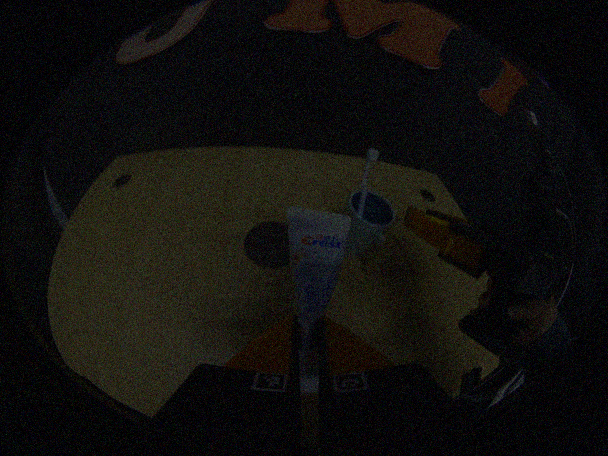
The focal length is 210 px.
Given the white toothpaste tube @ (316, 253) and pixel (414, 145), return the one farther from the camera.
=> Pixel (414, 145)
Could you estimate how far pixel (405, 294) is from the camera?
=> 303 mm
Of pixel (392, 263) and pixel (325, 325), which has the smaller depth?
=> Pixel (325, 325)
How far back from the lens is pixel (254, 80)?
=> 317 mm
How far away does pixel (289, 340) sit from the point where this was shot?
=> 111 mm
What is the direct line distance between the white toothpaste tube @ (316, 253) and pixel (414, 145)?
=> 563 mm
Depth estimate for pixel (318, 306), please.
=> 136 mm
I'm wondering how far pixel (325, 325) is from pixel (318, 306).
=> 18 mm
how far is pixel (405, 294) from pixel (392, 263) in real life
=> 69 mm
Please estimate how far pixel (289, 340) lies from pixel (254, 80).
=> 498 mm
